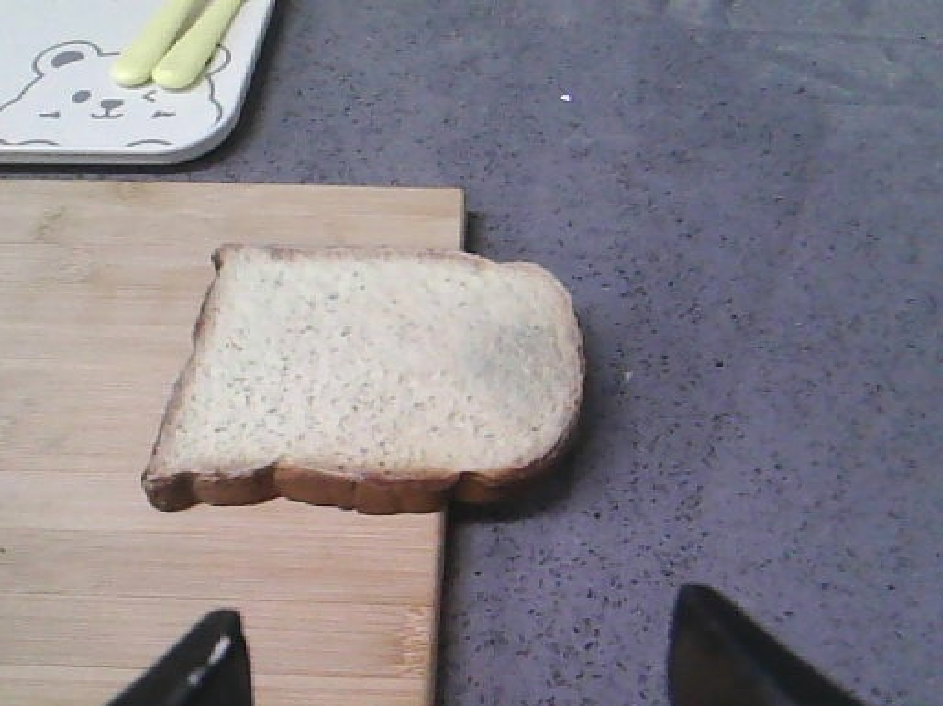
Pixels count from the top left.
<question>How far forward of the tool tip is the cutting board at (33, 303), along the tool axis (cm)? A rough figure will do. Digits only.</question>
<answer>25</answer>
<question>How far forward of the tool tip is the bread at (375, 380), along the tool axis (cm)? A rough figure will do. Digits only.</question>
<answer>19</answer>
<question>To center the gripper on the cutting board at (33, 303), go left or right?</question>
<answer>left</answer>
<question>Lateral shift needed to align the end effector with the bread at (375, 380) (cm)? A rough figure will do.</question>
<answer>3 left</answer>
